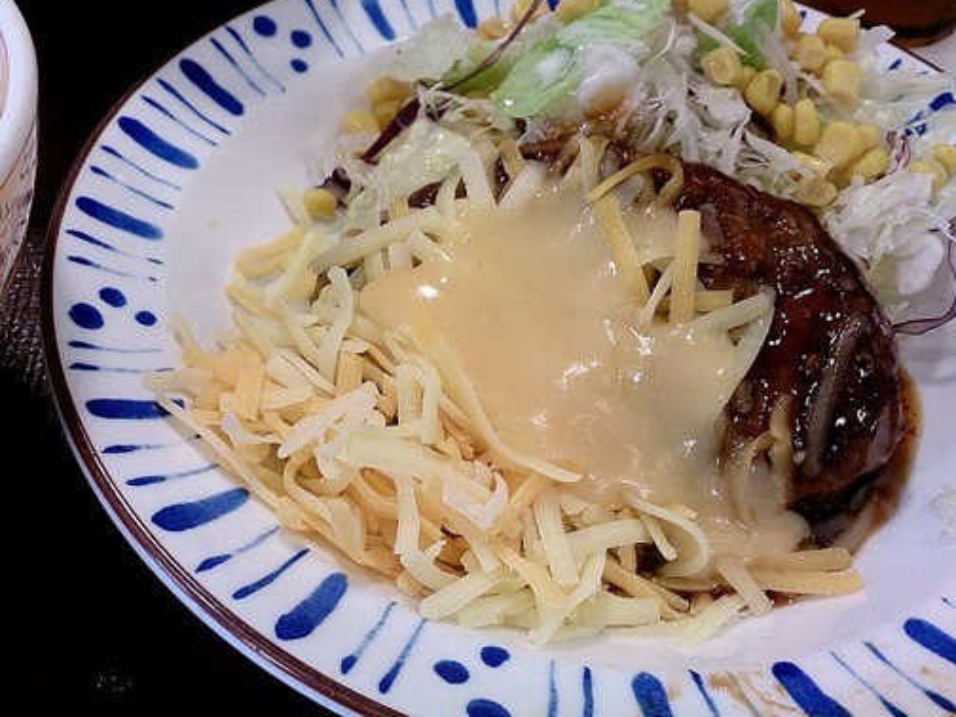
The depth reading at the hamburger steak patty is 359 mm.
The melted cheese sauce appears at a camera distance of 355 mm.
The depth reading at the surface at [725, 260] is 366 mm.
